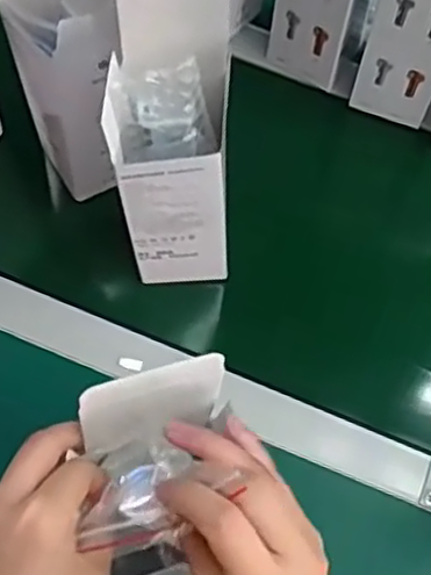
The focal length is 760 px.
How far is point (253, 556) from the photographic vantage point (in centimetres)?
29.7

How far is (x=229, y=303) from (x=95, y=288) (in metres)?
0.185

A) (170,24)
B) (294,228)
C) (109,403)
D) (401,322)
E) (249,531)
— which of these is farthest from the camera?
(401,322)

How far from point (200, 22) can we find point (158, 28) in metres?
0.026

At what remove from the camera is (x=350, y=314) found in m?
0.998

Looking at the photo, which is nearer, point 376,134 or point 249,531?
point 249,531

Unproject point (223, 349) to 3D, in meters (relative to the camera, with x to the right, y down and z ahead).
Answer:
(0.012, 0.084, 1.028)

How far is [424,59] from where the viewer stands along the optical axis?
641 mm

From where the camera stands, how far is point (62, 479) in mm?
336

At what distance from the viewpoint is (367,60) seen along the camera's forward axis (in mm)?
668

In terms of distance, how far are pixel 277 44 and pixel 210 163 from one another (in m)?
0.259

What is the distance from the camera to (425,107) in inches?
26.87

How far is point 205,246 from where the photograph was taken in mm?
594

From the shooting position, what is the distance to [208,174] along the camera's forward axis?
0.515 metres

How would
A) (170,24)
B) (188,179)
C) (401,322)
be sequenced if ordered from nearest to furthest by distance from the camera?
(170,24) < (188,179) < (401,322)

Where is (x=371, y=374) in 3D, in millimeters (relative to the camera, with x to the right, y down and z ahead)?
(223, 125, 1068)

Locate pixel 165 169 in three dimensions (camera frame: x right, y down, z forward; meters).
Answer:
(-0.033, -0.078, 0.508)

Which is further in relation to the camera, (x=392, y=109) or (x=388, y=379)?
(x=388, y=379)

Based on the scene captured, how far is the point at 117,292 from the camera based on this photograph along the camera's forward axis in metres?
0.896

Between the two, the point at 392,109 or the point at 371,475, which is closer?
the point at 371,475

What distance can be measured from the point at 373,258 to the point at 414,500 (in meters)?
0.415

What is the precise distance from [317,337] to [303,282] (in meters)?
0.102

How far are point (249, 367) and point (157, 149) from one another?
1.898ft
